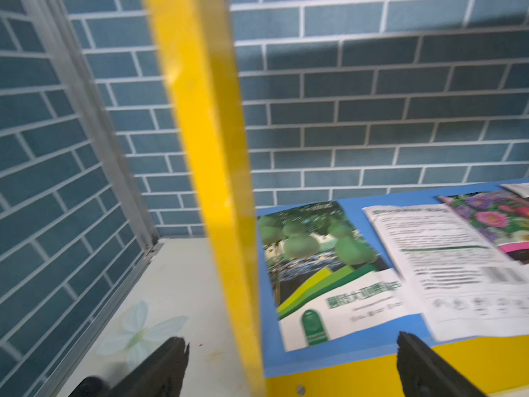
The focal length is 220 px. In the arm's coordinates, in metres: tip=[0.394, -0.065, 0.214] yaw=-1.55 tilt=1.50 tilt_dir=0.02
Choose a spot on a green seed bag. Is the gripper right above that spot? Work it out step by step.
Green seed bag: at (323, 268)
Where the gripper would land: below the image
Gap right in the image ≈ 0.030 m
Gap up in the image ≈ 0.096 m
Image right, in the arm's axes = (cos(yaw), sin(yaw)) = (cos(-1.55), sin(-1.55)) = (0.021, -1.000)
Image up, in the arm's axes = (-sin(yaw), cos(yaw)) = (1.000, 0.021)
Move = gap right × image right + gap up × image up = 0.030 × (0.021, -1.000) + 0.096 × (1.000, 0.021) = (0.097, -0.028) m
Goal = tip + move = (0.394, -0.065) + (0.097, -0.028) = (0.491, -0.093) m
Distance to move = √(0.097² + (-0.028)²) = 0.101 m
Lined up (within 0.02 m)? 0.101 ≥ 0.02, so no
